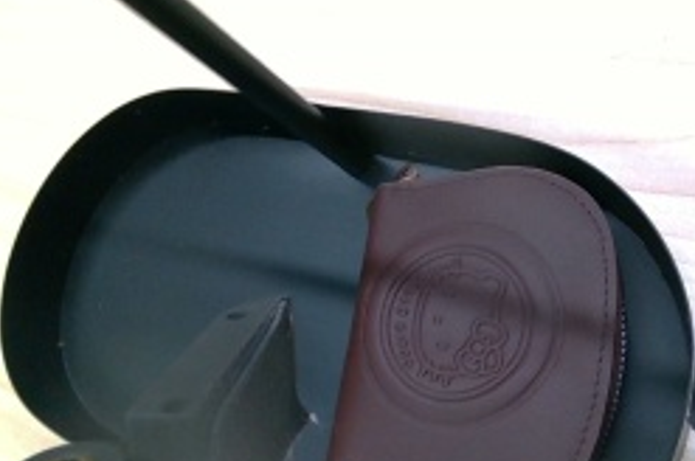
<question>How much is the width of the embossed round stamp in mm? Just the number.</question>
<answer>46</answer>
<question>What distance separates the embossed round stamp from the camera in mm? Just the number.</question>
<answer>182</answer>
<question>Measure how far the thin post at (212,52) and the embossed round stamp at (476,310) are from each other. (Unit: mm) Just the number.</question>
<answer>106</answer>
